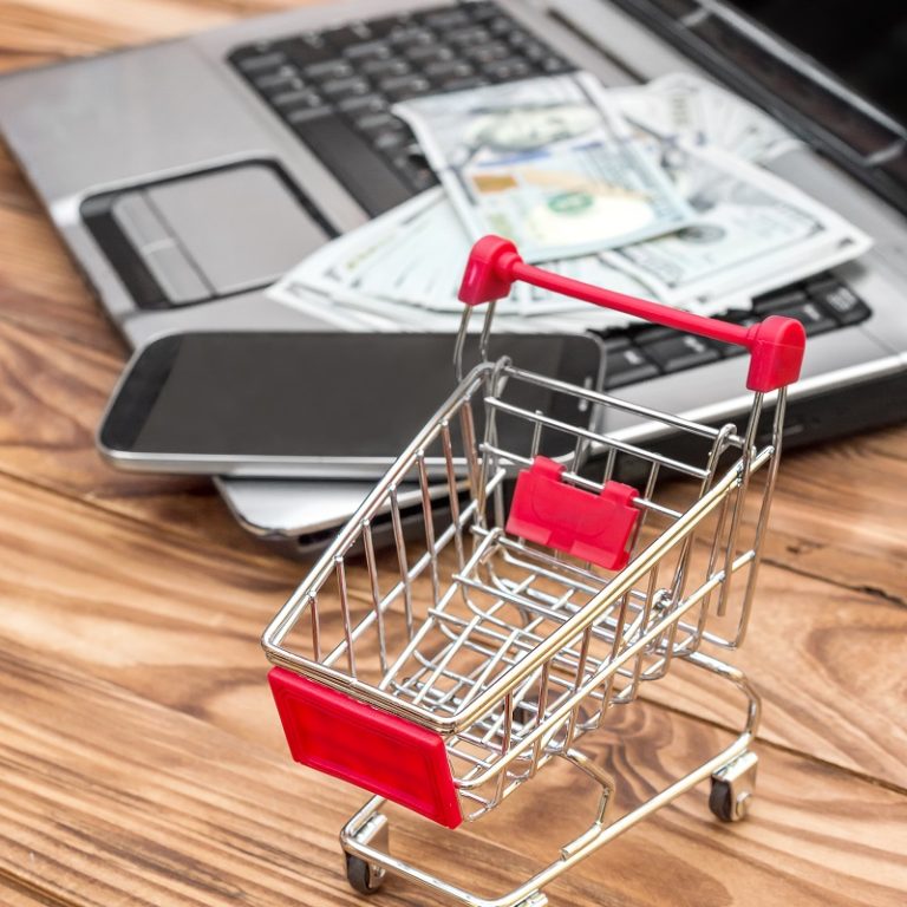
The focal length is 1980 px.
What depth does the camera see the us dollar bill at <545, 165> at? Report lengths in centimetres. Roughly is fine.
56 cm.
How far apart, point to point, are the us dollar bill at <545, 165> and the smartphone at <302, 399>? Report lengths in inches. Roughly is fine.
5 in.
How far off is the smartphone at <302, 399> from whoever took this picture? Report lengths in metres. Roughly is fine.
0.47 m.
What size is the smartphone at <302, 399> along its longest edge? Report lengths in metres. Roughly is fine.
0.12 m.
